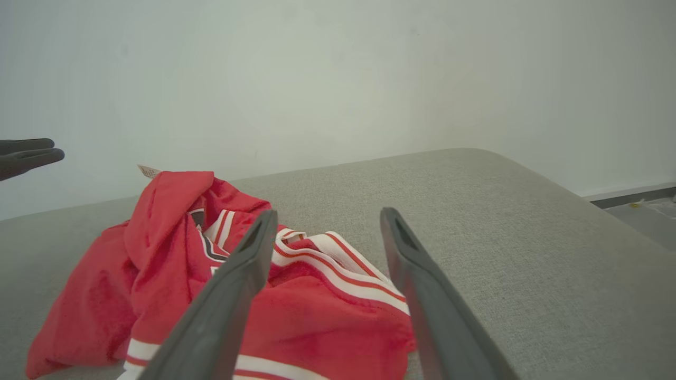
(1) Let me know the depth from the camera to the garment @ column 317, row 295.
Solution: about 17.4 centimeters
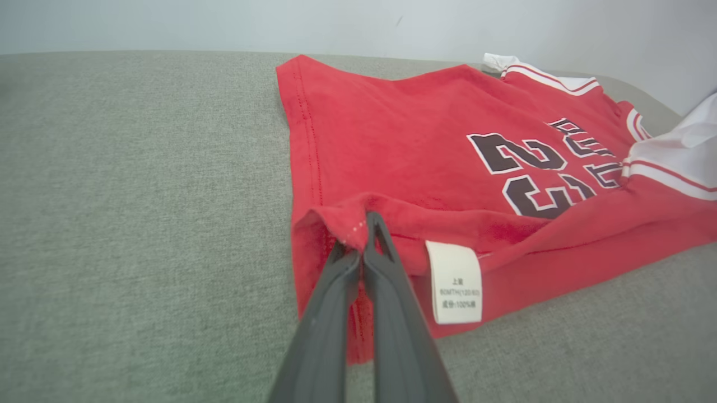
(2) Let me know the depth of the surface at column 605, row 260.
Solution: about 17.9 centimeters
